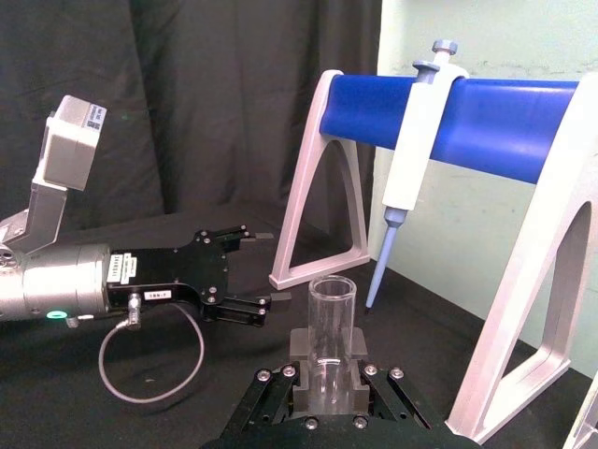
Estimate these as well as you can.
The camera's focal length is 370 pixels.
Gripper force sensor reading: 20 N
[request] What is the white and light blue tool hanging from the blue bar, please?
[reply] A pipette
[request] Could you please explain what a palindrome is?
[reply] A palindrome is a word or phrase that reads the same forwards and backwards.
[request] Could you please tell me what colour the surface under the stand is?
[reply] Black
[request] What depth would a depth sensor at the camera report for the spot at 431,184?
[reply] ~80.3 centimeters.
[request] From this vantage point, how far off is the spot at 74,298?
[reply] ~28.0 centimeters.
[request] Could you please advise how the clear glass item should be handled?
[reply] Gently, to avoid breaking it
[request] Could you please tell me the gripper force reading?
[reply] 20 N
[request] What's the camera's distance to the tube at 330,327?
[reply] ~14.0 centimeters.
